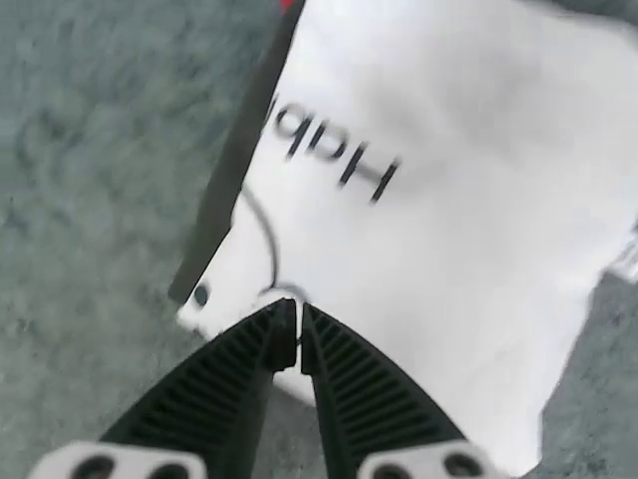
Q1. Report the depth value at the spot at pixel 183,442. Answer in a sentence.
A1. It's roughly 3.1 inches from the lens.

Q2. Tell me how far into the scene the white shirt seen at 430,181 sits, measured from the camera. Tell me briefly.
A2. Around 6.5 inches.

Q3. The spot at pixel 339,406 vs the spot at pixel 397,132: is the first one nearer the camera?
A3. Yes

Q4. what is distance of the spot at pixel 403,252 to the camera
Tell me briefly.
A4. About 6.7 inches.

Q5. What is the depth value of the spot at pixel 385,146? Tell me briefly.
A5. Estimated at 6.5 inches.

Q6. What's the camera's distance to the spot at pixel 553,107? Tell me briefly.
A6. Estimated at 6.1 inches.

